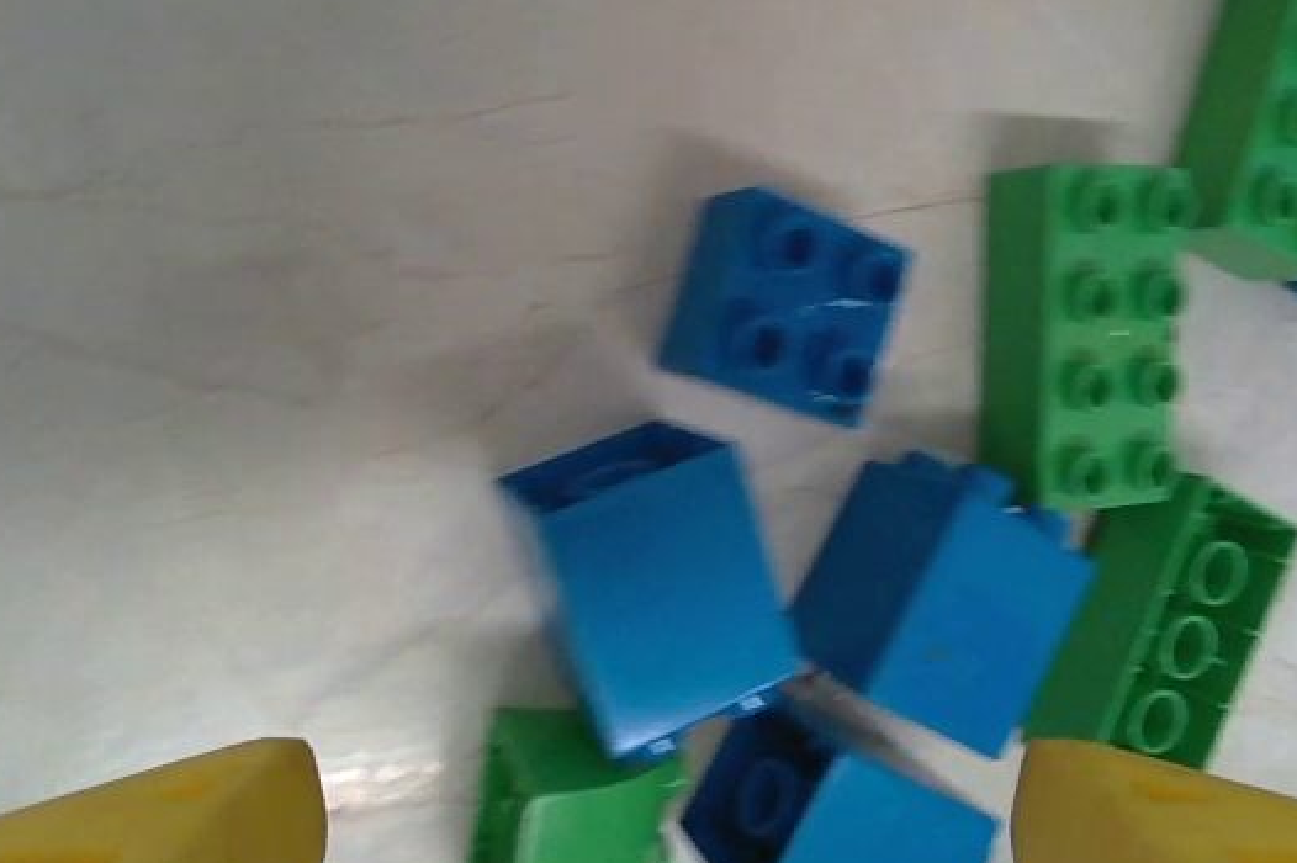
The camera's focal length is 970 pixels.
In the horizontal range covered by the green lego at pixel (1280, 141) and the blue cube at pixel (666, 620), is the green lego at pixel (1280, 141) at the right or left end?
Right
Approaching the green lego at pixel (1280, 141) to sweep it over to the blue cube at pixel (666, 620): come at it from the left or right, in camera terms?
Right
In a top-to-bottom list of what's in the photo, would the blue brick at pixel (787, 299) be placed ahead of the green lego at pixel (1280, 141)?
No
